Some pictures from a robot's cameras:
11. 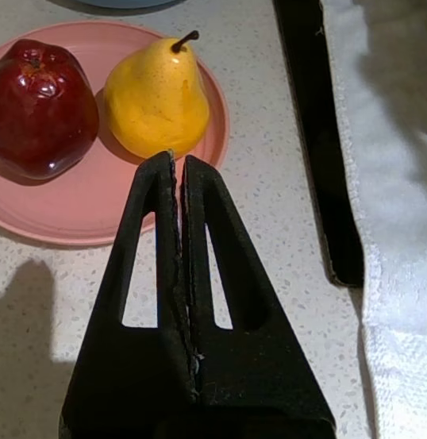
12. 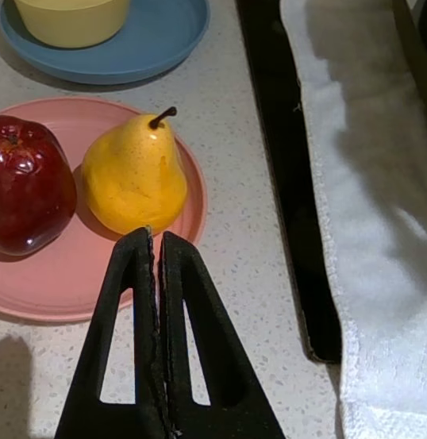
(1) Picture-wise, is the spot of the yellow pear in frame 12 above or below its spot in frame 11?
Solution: below
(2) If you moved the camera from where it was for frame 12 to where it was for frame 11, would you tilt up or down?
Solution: down
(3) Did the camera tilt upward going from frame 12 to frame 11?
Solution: no
